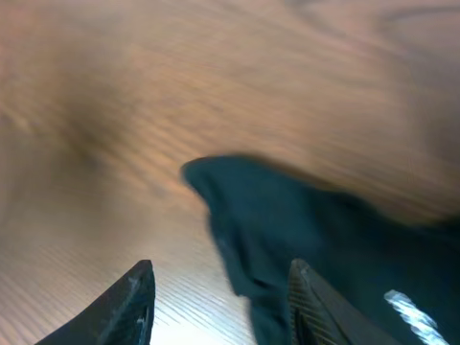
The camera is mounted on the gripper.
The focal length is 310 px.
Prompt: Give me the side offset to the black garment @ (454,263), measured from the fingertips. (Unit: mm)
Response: right by 167 mm

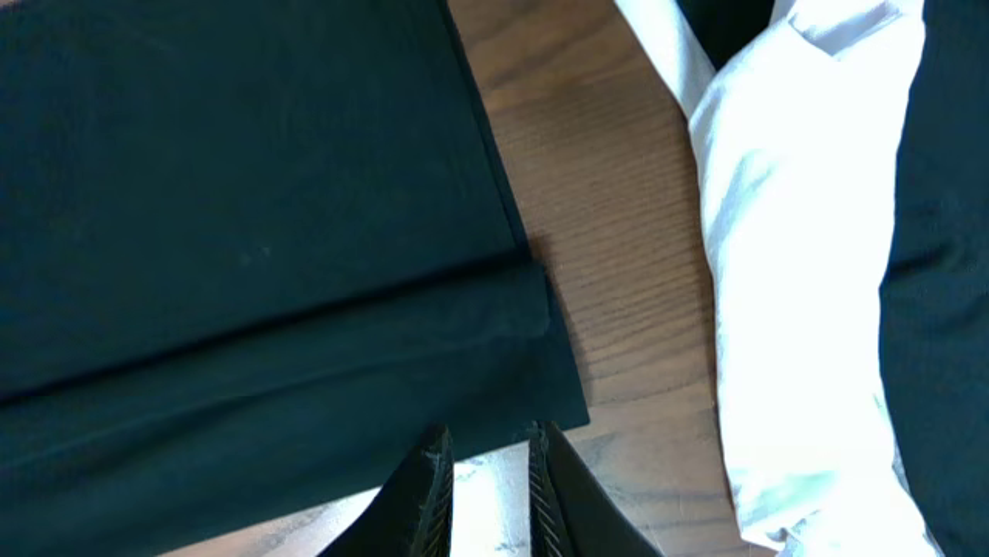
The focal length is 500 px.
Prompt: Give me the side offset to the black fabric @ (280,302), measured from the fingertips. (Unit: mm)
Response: left by 112 mm

